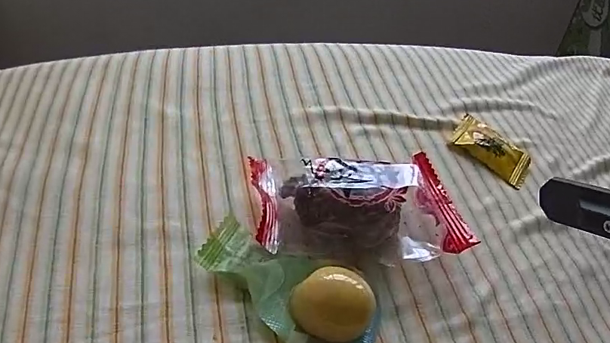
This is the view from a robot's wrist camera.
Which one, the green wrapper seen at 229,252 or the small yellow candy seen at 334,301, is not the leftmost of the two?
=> the small yellow candy
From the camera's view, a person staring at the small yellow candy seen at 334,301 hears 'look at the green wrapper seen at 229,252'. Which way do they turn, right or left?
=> left
